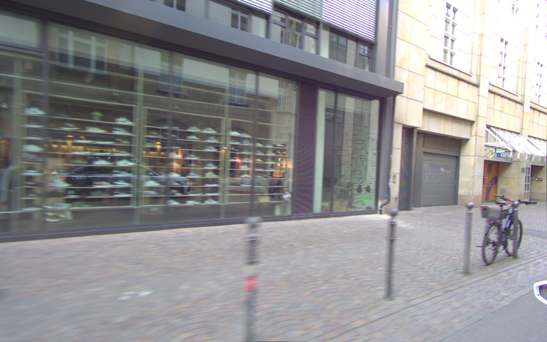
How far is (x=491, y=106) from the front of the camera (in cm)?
1413

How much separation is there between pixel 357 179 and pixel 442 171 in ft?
18.7

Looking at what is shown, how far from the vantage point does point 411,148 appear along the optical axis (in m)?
10.8

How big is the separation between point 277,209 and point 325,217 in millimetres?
1448

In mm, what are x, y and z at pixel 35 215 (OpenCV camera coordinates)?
(-4177, 711, 4883)

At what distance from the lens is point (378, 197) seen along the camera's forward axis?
9640 millimetres

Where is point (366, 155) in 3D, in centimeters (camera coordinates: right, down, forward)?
(321, -60, 995)

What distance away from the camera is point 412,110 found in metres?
10.5

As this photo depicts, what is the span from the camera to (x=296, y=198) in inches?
310

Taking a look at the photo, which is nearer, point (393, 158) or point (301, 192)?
point (301, 192)

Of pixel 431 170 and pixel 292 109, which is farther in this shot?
pixel 431 170

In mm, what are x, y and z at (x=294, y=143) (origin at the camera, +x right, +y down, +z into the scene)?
(523, -790, 7740)

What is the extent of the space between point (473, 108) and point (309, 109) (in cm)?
982

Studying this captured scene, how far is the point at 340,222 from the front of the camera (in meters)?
7.53

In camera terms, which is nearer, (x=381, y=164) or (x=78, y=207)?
(x=78, y=207)

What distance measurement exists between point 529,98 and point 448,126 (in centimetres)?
948

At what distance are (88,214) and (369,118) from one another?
28.4ft

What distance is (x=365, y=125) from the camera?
10.0m

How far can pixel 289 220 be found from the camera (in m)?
7.52

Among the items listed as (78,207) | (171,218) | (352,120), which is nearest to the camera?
(78,207)

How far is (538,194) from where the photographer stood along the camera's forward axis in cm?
1903

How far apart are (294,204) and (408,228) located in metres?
3.02

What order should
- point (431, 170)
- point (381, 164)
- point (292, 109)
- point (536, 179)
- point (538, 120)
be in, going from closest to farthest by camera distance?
point (292, 109) < point (381, 164) < point (431, 170) < point (538, 120) < point (536, 179)
